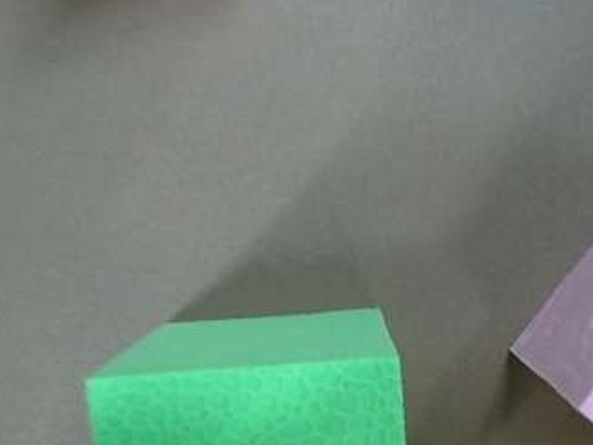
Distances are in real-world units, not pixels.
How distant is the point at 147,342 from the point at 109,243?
4.0cm

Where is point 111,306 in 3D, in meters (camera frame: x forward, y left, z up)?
(0.195, 0.050, -0.023)

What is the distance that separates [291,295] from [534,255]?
0.220 ft

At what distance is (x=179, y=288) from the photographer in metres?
0.193

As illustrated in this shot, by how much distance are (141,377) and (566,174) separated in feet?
0.400

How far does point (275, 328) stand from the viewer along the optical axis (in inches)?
6.72

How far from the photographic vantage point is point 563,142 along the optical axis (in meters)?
0.184

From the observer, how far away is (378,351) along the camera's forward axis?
13.2 centimetres

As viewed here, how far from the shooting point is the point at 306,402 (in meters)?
0.128

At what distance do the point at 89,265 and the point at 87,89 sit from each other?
0.046 metres

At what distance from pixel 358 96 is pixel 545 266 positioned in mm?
68

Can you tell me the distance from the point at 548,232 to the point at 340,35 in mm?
76

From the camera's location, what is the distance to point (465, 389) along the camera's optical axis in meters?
0.189

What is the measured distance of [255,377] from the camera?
0.129 meters

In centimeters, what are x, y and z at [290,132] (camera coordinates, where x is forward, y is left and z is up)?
(18.9, 0.1, 2.3)

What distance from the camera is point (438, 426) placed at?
19.0 cm

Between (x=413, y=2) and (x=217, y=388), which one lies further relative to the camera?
(x=413, y=2)

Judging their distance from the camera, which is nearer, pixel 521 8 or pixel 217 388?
pixel 217 388

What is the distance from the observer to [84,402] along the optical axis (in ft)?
0.647

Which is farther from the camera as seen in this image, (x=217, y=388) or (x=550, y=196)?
(x=550, y=196)

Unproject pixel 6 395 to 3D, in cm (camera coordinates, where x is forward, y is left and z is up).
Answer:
(19.9, 8.0, -4.8)
